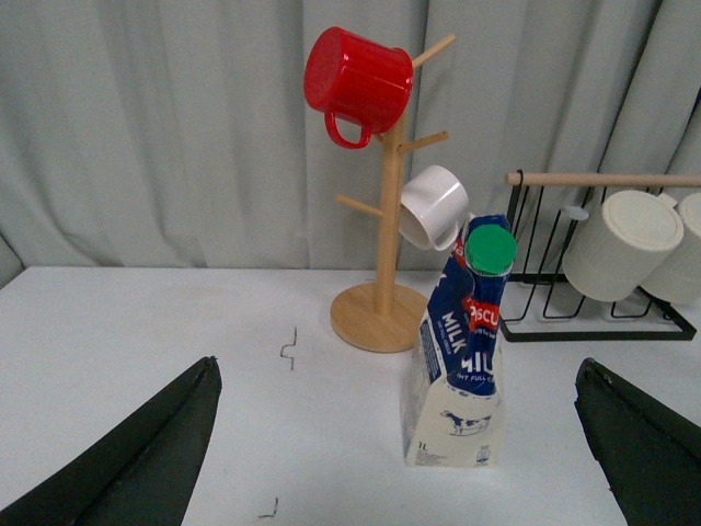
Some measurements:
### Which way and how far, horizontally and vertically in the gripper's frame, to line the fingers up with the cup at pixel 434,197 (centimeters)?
7.9 centimeters to the right, then 9.4 centimeters down.

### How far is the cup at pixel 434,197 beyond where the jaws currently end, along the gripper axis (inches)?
14.0 inches.

